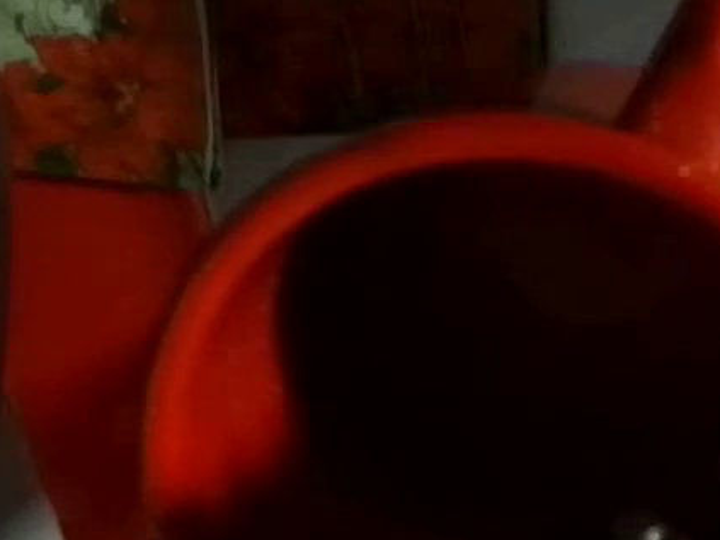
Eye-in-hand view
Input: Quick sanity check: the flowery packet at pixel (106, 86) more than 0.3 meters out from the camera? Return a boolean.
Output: True
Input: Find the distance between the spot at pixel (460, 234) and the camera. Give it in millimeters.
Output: 204 millimeters.
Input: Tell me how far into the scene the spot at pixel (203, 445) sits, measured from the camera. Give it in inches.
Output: 6.7 inches.
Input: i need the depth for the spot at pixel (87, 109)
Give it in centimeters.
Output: 44.0 centimeters.
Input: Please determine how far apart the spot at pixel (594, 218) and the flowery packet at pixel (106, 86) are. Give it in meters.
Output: 0.271 meters.
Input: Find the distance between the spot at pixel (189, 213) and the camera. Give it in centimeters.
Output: 44.7 centimeters.
